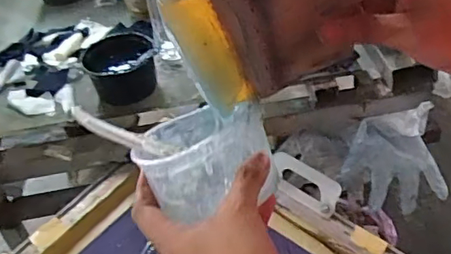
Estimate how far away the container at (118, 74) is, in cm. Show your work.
Endpoints: (81, 64), (155, 65)
Actual size ≈ 11.6 cm
Size in the image = √((155 - 81)² + (65 - 64)²) = 74 px
Focal length ≈ 520 px
Distance from the camera = focal length × actual size / size in the image = 520 × 11.6 / 74 = 81.5 cm
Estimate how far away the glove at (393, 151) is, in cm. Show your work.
Endpoints: (405, 110), (405, 215)
Actual size ≈ 16.9 cm
Size in the image = 215 - 110 = 105 px
Distance from the camera = focal length × actual size / size in the image = 520 × 16.9 / 105 = 83.7 cm
